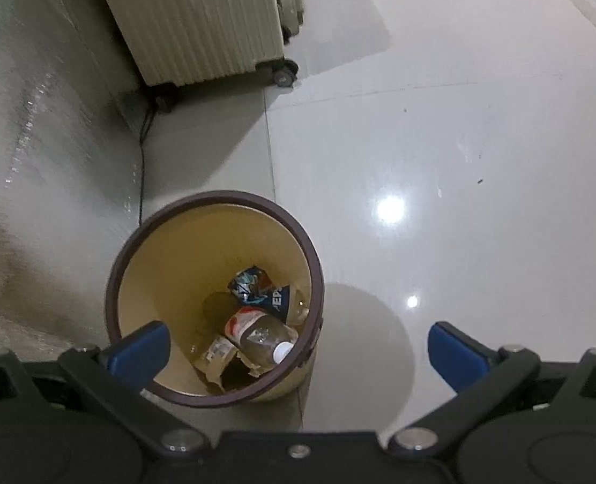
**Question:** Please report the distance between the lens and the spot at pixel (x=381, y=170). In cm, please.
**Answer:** 75.9 centimeters

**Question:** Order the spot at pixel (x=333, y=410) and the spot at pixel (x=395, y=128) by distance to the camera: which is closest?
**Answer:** the spot at pixel (x=333, y=410)

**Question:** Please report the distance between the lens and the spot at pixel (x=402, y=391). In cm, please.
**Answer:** 57.0 centimeters

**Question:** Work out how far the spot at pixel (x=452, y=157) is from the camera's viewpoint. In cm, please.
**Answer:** 75.2 centimeters

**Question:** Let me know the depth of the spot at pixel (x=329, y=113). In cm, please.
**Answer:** 84.6 centimeters

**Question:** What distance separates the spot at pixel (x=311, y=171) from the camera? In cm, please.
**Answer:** 77.8 centimeters

